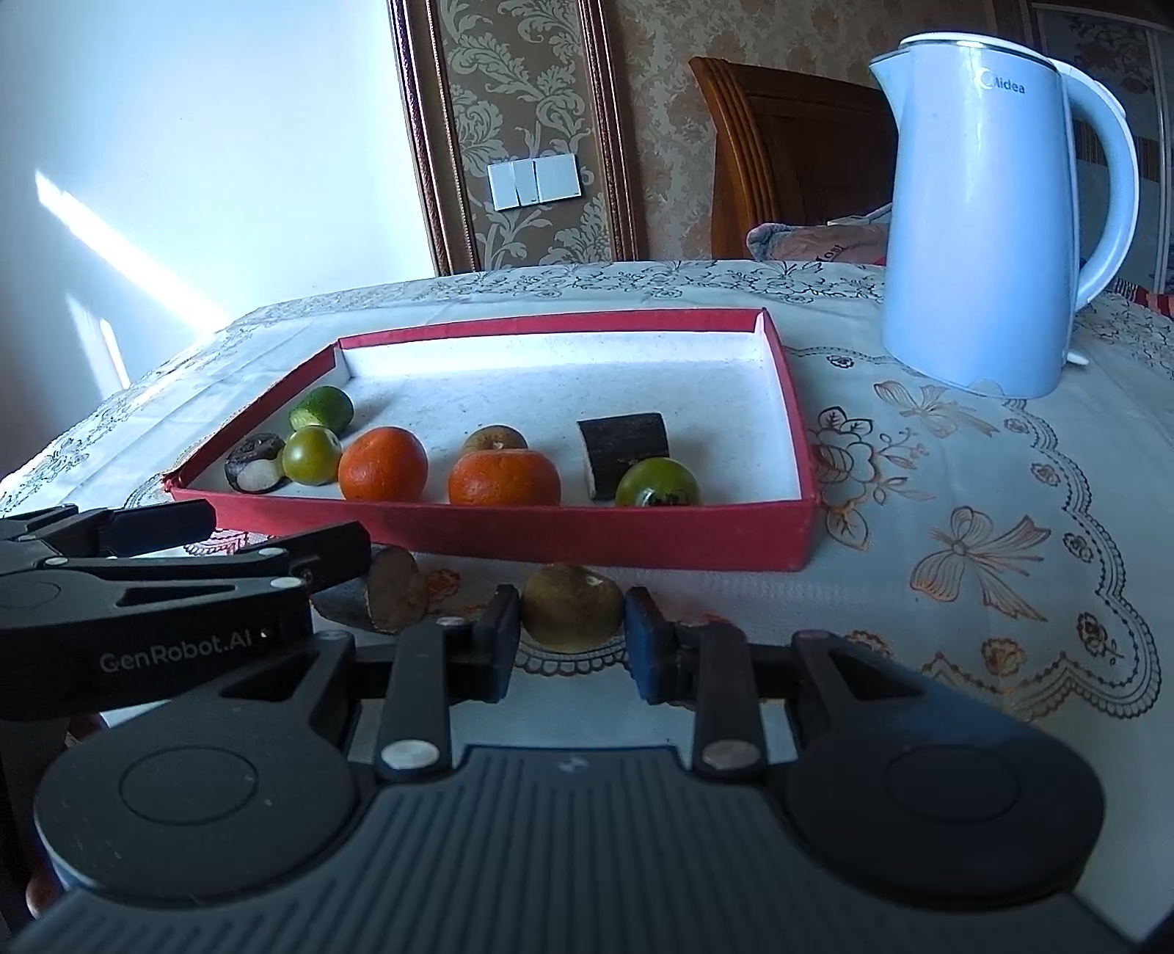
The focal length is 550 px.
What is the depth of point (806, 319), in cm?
39.8
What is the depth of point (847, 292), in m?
0.452
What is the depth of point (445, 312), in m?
0.528
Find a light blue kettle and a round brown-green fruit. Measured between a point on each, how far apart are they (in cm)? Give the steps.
Light blue kettle: pixel (988, 282), depth ~ 24.9 cm
Round brown-green fruit: pixel (658, 481), depth ~ 19.5 cm
Difference across the image ~ 25.4 cm
Depth difference = 24.9 - 19.5 = 5.4 cm
Total distance = sqrt(difference across the image**2 + depth difference**2) = sqrt(25.4**2 + 5.4**2) = 26.0 cm
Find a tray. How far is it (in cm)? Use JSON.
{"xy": [711, 369], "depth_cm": 32.7}
